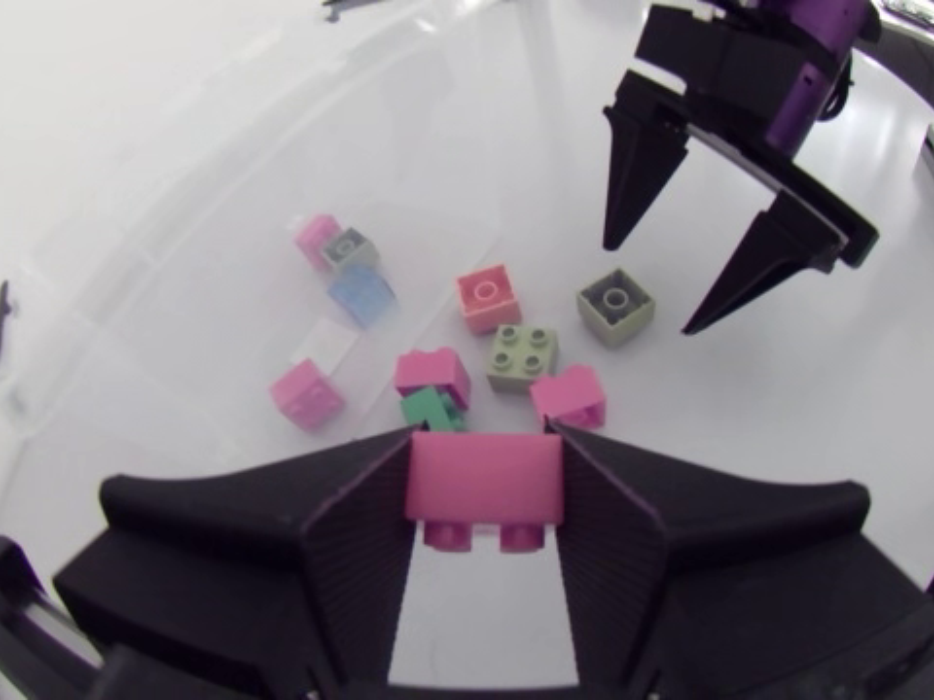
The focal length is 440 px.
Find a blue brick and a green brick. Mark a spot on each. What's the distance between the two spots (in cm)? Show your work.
Blue brick: pixel (357, 300), depth ≈ 28.8 cm
Green brick: pixel (526, 347), depth ≈ 22.8 cm
Difference in the image plane ≈ 11.1 cm
Depth difference = 28.8 − 22.8 = 6.0 cm
Straight-line distance = √(difference in the image plane² + depth difference²) = √(11.1² + 6.0²) = 12.6 cm
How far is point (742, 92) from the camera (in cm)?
12.4
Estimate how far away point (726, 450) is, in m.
0.187
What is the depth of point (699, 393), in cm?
20.9
